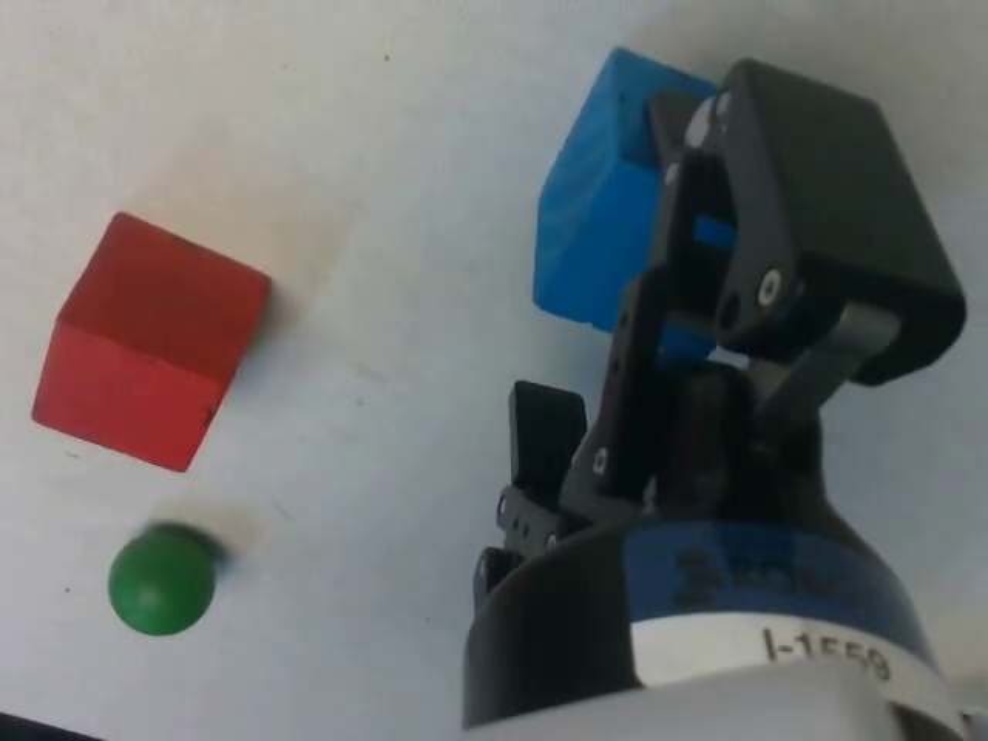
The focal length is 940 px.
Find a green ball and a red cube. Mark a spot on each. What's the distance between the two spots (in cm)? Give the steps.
Green ball: pixel (162, 581), depth ≈ 38.5 cm
Red cube: pixel (147, 338), depth ≈ 26.4 cm
Offset in the image plane ≈ 10.0 cm
Depth offset = 38.5 − 26.4 = 12.1 cm
Total distance = √(offset in the image plane² + depth offset²) = √(10.0² + 12.1²) = 15.7 cm
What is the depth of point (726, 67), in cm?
24.1
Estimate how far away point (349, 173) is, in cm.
27.2
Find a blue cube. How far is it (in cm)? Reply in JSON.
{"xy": [605, 209], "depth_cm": 21.4}
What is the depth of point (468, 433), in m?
0.353
